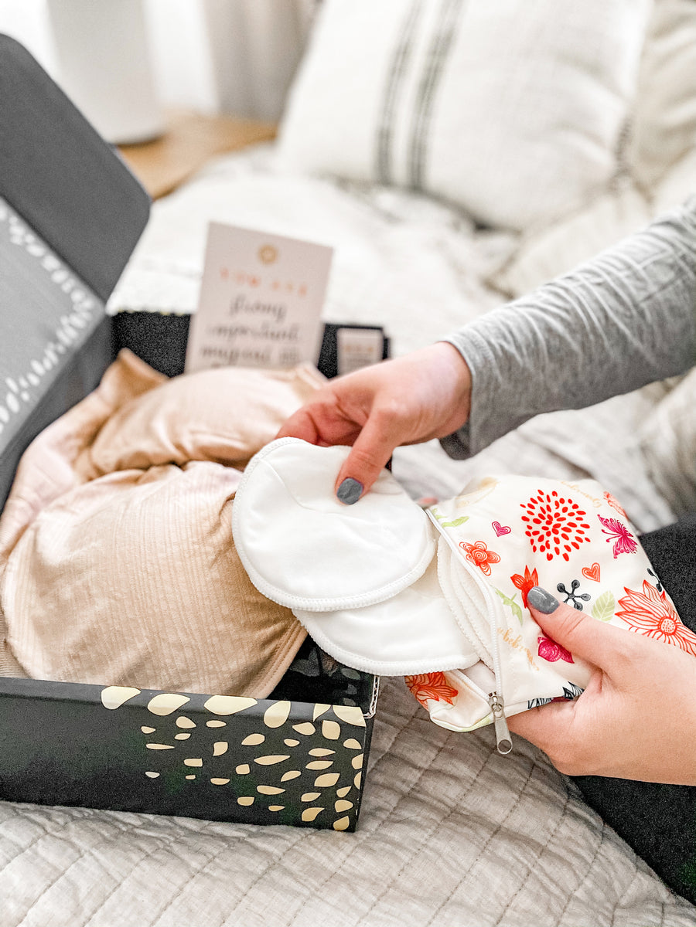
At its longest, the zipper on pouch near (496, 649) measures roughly 0.140 meters.
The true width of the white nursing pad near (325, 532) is 0.117 meters.
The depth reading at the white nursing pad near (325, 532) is 0.600 meters.
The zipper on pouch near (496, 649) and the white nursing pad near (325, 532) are 0.118 meters apart.
